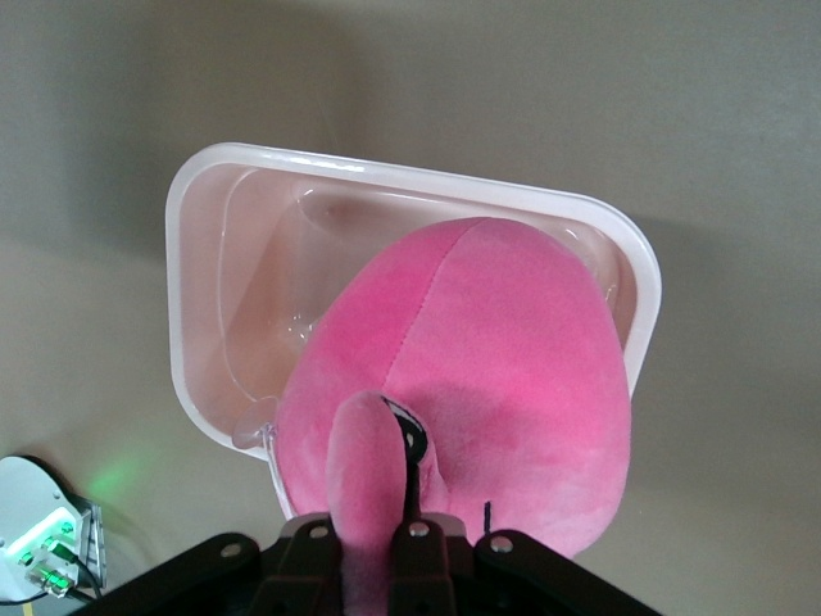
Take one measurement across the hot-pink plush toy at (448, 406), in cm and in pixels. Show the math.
Actual size: about 13.5 cm
Edges: (276, 458), (621, 354)
Apparent size = sqrt((621 - 276)^2 + (458 - 354)^2) = 360 px
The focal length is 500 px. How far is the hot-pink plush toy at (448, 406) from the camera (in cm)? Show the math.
Depth = focal length * actual size / apparent size = 500 * 13.5 / 360 = 18.8 cm
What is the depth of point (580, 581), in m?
0.096
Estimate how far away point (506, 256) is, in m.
0.193
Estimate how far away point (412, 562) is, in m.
0.101
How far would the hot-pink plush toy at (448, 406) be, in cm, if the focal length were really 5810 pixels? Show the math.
Depth = focal length * actual size / apparent size = 5810 * 13.5 / 360 = 217.9 cm
